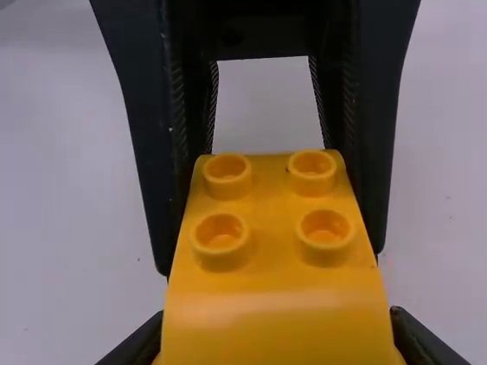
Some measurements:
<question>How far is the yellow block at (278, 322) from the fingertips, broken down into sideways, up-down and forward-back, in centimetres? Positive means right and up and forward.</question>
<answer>(0.0, 3.5, -3.3)</answer>
